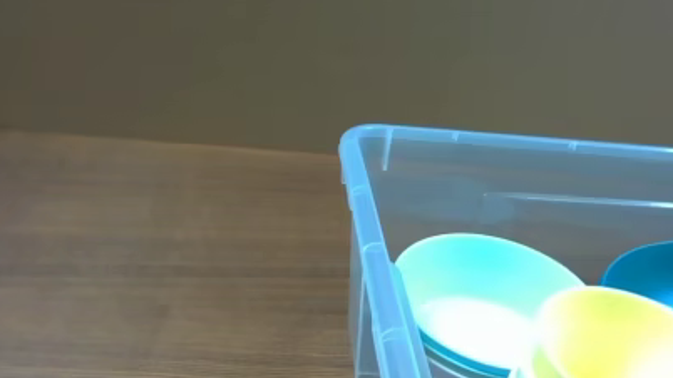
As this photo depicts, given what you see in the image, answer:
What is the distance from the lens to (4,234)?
43.0 centimetres

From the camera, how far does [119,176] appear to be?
1.743ft

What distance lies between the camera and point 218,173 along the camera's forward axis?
558 mm

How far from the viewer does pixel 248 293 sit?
0.39 m

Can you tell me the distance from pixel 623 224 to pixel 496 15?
27.9 cm

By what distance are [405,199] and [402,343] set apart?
0.18 meters

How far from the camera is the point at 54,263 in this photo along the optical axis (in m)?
0.40

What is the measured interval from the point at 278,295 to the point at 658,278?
0.871 ft

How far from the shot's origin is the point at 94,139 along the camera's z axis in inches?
23.57

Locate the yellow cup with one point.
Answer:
(648, 368)

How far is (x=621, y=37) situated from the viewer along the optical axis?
576 millimetres

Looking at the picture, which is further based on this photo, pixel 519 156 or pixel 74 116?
pixel 74 116

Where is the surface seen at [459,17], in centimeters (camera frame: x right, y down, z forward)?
(12.5, -17.3, 56.1)

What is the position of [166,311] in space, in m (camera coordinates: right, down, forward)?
(-0.115, 0.084, 0.367)

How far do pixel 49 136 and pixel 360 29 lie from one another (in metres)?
0.35

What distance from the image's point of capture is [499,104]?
23.98 inches

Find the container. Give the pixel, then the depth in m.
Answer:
(394, 332), 0.179 m

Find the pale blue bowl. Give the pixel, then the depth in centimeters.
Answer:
(489,306), 35.5 centimeters

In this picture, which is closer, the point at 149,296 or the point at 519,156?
the point at 519,156
